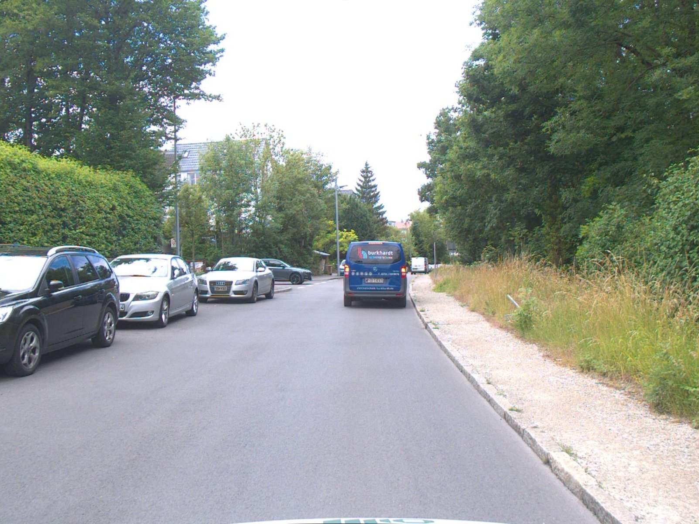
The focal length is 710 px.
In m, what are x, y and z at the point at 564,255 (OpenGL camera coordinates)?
(9.76, 0.29, -32.11)

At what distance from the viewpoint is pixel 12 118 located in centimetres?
2926

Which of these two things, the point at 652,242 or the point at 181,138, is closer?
the point at 652,242

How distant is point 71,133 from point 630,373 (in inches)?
875

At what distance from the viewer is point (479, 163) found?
34191 millimetres

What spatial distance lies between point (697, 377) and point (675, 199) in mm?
4204

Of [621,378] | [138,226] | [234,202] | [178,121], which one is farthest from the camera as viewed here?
[234,202]

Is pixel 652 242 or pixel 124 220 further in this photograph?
pixel 124 220

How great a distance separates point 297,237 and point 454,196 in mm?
21121

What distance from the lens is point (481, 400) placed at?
7614 mm

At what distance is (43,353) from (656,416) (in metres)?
7.06

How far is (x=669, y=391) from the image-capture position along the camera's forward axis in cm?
664

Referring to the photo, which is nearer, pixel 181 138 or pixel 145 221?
pixel 145 221

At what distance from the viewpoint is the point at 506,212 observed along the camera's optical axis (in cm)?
3336

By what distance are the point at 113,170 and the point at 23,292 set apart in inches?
618

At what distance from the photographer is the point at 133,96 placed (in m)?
24.4

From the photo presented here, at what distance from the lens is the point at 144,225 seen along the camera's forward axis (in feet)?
74.2

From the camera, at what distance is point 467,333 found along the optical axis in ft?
42.7

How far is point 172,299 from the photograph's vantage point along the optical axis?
574 inches

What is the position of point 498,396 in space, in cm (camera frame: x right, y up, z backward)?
(157, -135, -744)

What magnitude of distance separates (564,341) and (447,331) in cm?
354

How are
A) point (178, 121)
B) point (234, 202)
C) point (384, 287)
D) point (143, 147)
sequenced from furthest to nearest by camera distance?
1. point (234, 202)
2. point (178, 121)
3. point (143, 147)
4. point (384, 287)

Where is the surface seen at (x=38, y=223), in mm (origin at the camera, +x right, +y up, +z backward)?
(-6993, 814, -15758)
